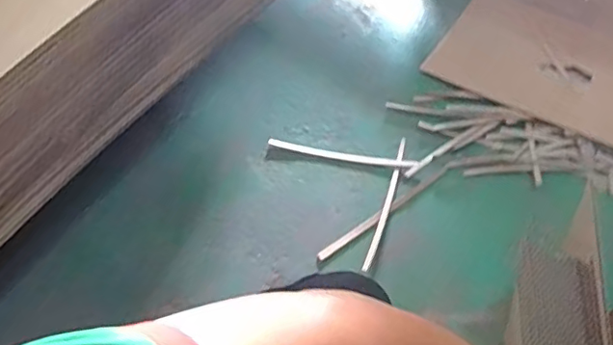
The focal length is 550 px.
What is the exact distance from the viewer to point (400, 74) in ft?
3.707

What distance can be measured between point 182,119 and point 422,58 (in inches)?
19.96

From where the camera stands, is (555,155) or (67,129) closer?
(67,129)

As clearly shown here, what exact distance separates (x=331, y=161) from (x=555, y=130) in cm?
43.7

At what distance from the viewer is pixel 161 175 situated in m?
0.996

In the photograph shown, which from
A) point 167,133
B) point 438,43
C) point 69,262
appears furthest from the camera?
point 438,43

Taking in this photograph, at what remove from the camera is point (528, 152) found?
3.278 feet

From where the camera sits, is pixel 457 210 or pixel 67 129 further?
pixel 457 210

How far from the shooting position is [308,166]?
1.045 meters

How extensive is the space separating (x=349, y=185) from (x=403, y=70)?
0.963 ft

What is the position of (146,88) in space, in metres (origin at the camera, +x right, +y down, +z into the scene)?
(-0.251, -0.132, 0.938)

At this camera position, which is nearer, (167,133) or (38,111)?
(38,111)

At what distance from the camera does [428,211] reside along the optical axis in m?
0.968

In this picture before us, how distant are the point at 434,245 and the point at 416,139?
0.217 meters

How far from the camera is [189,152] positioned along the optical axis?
40.12 inches

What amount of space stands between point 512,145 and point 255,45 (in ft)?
1.684

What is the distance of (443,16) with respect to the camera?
1233mm

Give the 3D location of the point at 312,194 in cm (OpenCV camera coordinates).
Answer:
(1.3, 4.0, 100.6)

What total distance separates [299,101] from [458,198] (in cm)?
35.2

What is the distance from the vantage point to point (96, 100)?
2.845 feet

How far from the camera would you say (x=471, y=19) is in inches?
47.51

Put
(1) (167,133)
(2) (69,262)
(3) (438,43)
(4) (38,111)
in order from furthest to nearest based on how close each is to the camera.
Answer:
(3) (438,43), (1) (167,133), (2) (69,262), (4) (38,111)

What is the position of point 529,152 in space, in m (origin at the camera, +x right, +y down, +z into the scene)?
(0.420, -0.038, 0.998)
